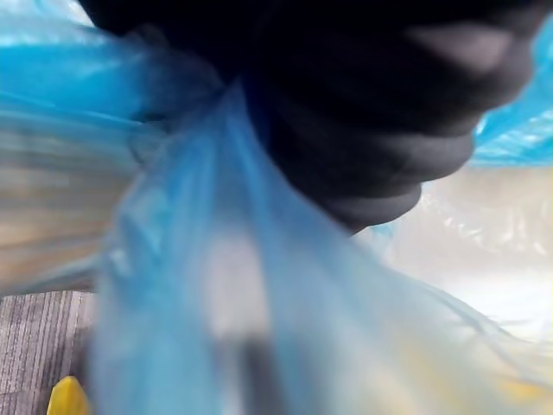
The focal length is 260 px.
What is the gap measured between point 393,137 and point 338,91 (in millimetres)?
17

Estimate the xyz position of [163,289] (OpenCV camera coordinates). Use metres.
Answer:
(-0.044, 0.027, 0.098)

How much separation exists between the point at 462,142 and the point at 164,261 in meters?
0.099

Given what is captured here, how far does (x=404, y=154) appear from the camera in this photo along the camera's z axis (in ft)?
0.208

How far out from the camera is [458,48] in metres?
0.046

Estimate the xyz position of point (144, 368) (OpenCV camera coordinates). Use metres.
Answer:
(-0.052, 0.058, 0.099)

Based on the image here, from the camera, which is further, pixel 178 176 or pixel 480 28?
pixel 178 176

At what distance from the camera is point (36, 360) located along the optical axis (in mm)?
443

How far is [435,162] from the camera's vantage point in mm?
67

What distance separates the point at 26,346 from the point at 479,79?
2.165 feet

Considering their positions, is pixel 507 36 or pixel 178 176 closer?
pixel 507 36

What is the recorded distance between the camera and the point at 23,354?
17.04 inches

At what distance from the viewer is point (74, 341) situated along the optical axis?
48.3 centimetres

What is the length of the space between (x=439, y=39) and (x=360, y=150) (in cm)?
2.6

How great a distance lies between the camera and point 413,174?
0.068 metres

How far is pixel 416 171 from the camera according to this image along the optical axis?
68mm

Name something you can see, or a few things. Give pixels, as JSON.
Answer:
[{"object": "blue bag", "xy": [217, 285]}]
